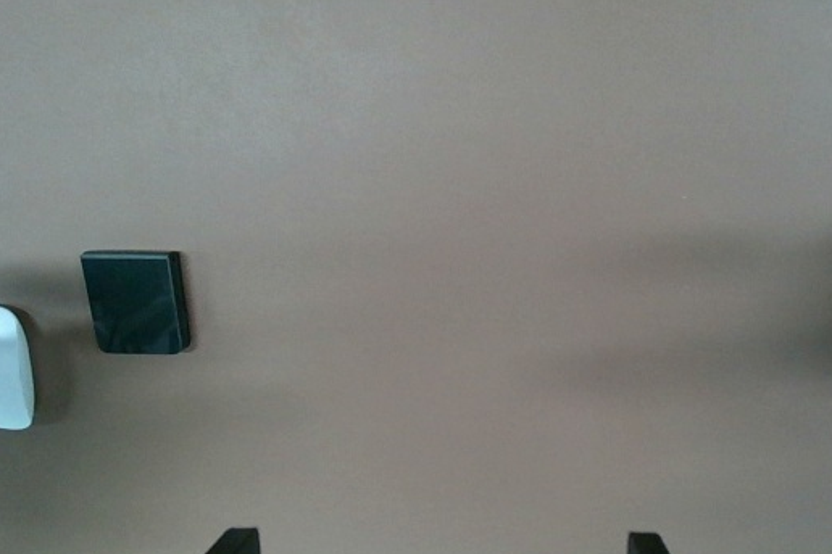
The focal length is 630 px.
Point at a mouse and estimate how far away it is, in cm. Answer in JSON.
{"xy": [0, 366], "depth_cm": 49.8}
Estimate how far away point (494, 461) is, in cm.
53.9
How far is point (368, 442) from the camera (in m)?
0.539
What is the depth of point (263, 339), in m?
0.515
